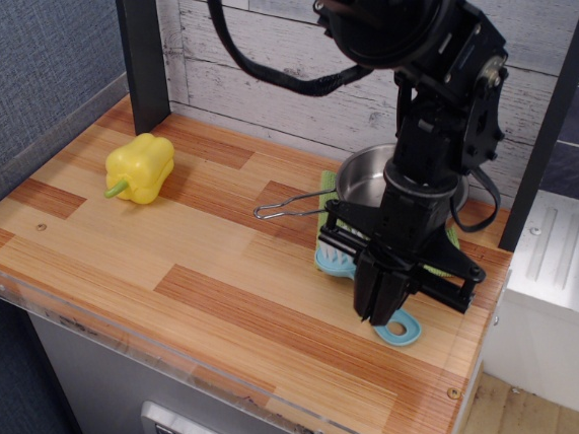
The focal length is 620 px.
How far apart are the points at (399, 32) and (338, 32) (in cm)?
2.6
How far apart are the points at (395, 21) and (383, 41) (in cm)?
0.8
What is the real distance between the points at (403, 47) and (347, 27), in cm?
2.3
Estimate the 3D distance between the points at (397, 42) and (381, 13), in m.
0.015
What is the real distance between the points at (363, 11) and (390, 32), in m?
0.022
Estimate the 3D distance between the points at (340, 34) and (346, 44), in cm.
0.5
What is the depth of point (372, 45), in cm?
23.1
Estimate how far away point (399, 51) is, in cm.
23.2
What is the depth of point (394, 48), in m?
0.229
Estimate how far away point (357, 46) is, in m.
0.235
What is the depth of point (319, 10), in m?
0.228
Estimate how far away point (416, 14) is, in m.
0.222
